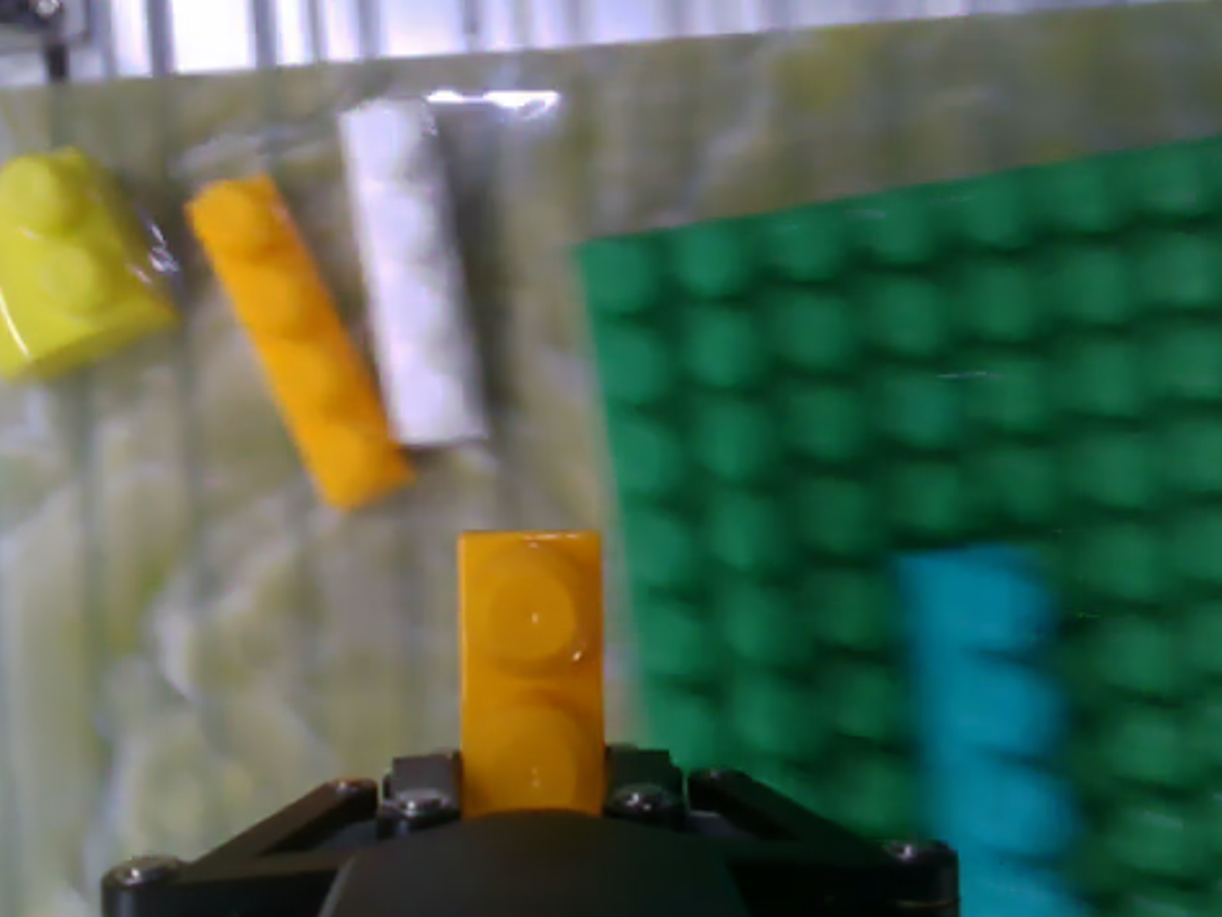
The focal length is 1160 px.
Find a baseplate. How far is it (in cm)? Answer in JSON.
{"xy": [1037, 357], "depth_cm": 39.4}
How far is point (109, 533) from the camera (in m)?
0.447
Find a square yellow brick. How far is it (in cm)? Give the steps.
Position in the image: (42, 241)
Endpoints: (8, 165), (94, 358)
Apparent span = √((94 − 8)² + (358 − 165)²) = 211 px
Physical span ≈ 7.4 cm
Depth = focal length × physical span / apparent span = 1160 × 7.4 / 211 = 40.7 cm
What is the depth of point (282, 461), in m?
0.448
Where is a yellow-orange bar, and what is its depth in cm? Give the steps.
Position in the image: (238, 213)
Endpoints: (225, 182), (375, 497)
Apparent span = √((375 − 225)² + (497 − 182)²) = 349 px
Physical span ≈ 12.3 cm
Depth = focal length × physical span / apparent span = 1160 × 12.3 / 349 = 40.9 cm
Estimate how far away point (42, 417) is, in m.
0.446
